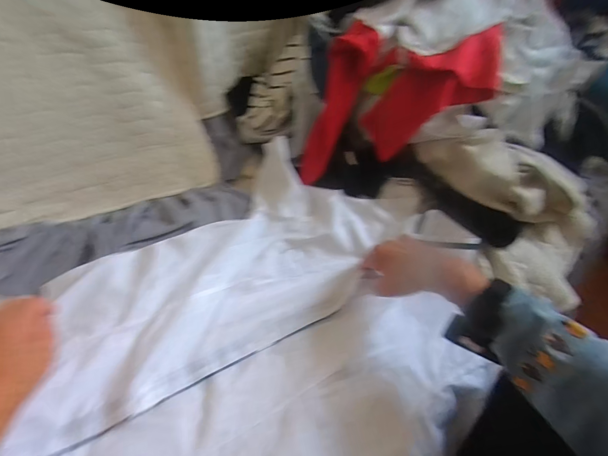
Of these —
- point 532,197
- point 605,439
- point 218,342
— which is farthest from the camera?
point 532,197

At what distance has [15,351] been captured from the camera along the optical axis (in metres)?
0.297

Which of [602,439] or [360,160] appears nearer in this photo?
[602,439]

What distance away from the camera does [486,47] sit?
1.708ft

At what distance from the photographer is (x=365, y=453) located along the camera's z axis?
385 millimetres

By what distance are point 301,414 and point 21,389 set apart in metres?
0.289

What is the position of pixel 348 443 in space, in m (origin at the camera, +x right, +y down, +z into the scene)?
(0.054, 0.261, 0.388)

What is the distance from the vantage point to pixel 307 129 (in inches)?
23.46

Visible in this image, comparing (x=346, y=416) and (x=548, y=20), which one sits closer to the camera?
(x=346, y=416)

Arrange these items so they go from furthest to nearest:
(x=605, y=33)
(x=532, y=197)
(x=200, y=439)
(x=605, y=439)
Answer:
1. (x=605, y=33)
2. (x=532, y=197)
3. (x=200, y=439)
4. (x=605, y=439)

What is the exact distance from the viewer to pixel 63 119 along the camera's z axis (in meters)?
0.541

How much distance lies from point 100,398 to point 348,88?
0.575 m

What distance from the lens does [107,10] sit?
509 millimetres

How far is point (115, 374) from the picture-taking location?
1.315 ft

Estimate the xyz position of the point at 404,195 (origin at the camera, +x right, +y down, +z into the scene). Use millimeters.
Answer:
(186, -60, 594)

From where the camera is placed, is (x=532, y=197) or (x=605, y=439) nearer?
(x=605, y=439)

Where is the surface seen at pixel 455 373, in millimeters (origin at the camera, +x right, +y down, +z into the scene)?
(208, 199, 438)

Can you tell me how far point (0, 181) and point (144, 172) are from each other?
0.217m

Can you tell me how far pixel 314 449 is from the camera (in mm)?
379

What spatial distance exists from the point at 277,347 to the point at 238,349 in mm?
54

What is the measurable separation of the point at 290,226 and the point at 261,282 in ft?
0.358

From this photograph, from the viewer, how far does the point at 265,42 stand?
664mm

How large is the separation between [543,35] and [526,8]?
65 mm
